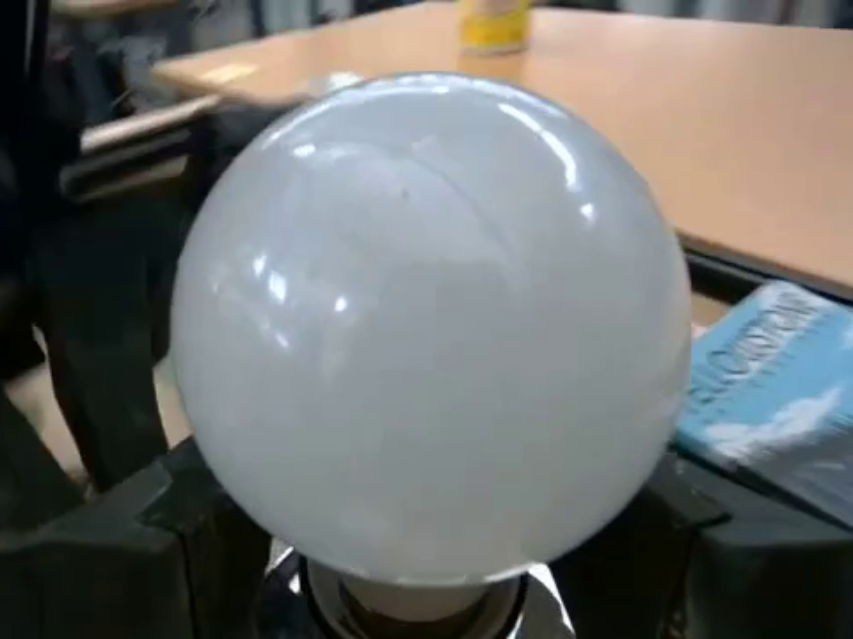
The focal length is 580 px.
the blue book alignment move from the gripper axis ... Right: 16 centimetres and down: 6 centimetres.
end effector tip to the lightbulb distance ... 6 centimetres.
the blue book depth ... 22 centimetres.
